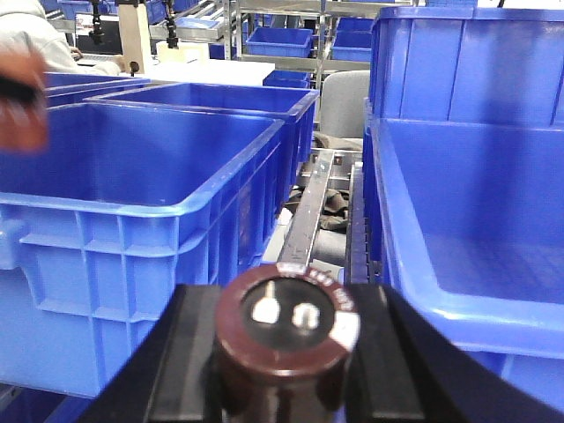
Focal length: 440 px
distance camera the spot at (222, 297)
In inches, please.
Answer: 3.6 in.
distance from camera to the spot at (206, 123)? In inches, please.
Answer: 25.6 in.
Could you estimate how far the spot at (225, 152) is from the camera? In inches, please.
Answer: 26.0 in.
Next: the spot at (393, 360) or the spot at (210, 206), which is closer to the camera?
Answer: The spot at (393, 360).
